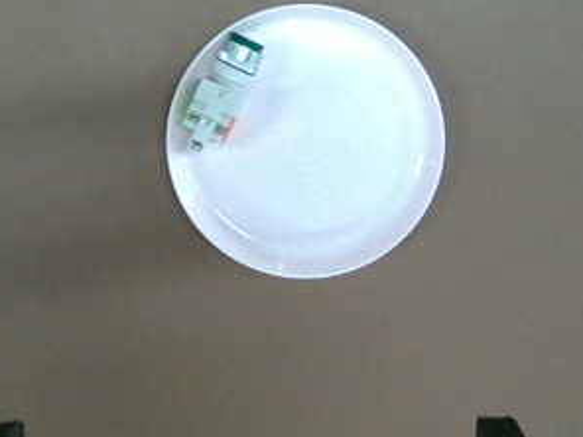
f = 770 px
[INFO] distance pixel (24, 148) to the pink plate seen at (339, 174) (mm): 217
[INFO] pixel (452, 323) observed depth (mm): 557
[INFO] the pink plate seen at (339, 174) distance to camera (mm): 525
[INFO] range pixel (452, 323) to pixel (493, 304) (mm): 33
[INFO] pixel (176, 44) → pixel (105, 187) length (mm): 111
